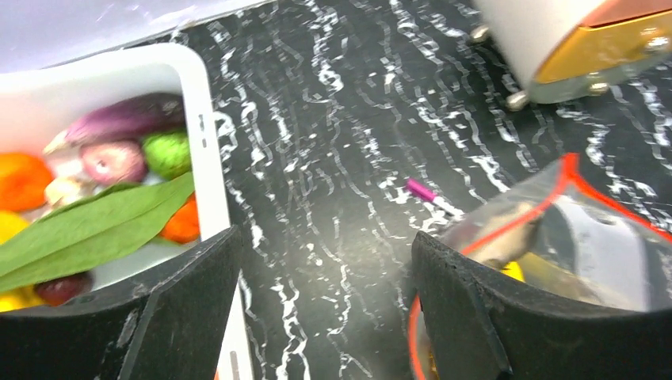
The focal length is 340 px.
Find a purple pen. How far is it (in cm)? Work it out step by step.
Location: (421, 191)
Endpoints: (407, 183), (454, 212)
Span in pixels = √((454 − 407)² + (212 − 183)²) = 55 px
Actual span ≈ 6.9 cm
Distance = focal length × actual span ÷ span in pixels = 340 × 6.9 ÷ 55 = 42.7 cm
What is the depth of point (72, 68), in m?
0.333
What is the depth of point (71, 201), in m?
0.395
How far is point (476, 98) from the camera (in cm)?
49.9
